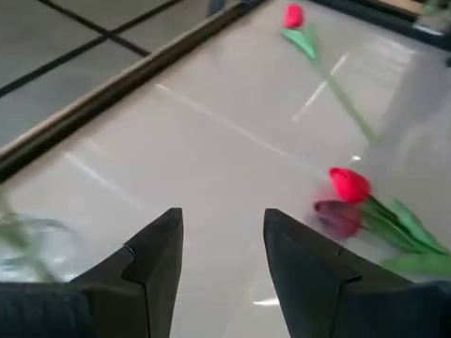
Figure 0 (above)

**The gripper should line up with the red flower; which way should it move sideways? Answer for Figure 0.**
right

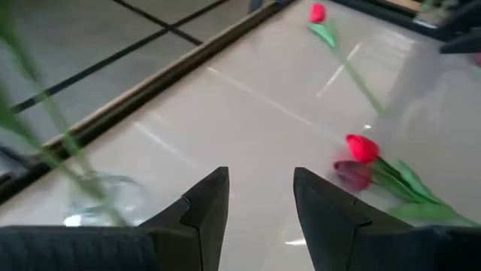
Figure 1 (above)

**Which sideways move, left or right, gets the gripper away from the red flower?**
left

